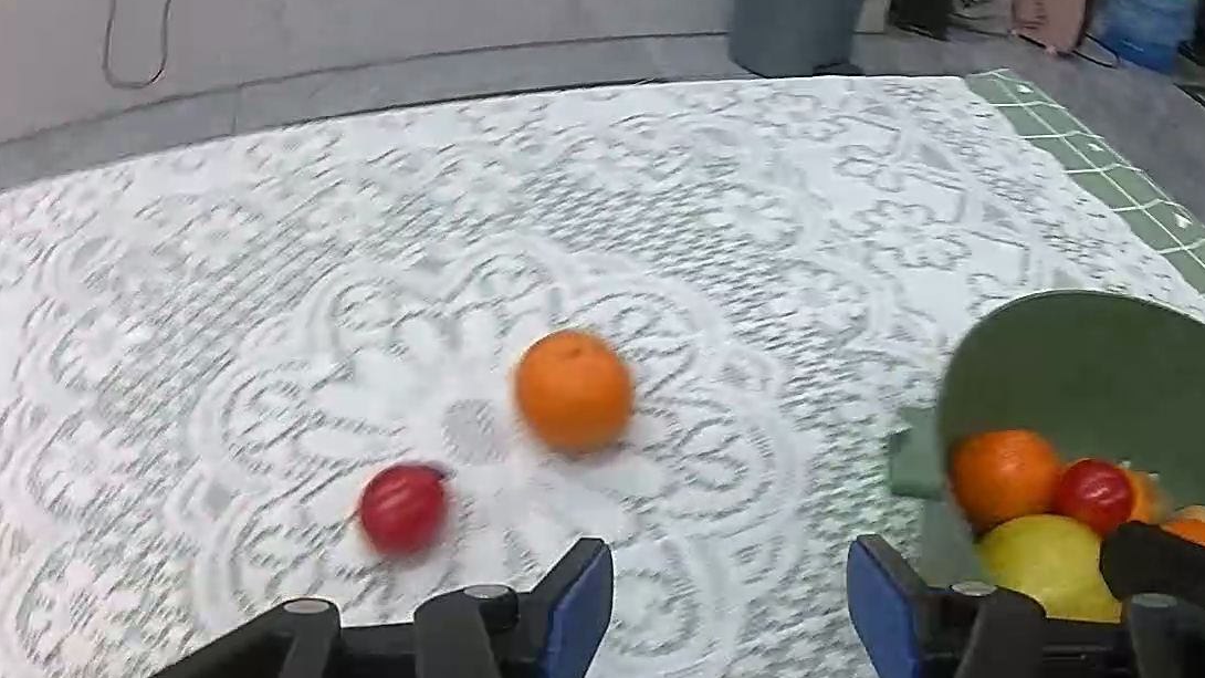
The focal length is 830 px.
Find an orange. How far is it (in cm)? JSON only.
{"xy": [573, 386], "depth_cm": 29.8}
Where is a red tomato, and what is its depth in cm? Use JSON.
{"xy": [401, 511], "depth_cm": 25.9}
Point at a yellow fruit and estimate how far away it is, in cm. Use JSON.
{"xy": [1046, 556], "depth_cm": 23.5}
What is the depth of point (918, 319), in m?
0.410
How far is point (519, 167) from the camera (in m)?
0.457
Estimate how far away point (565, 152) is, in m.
0.477
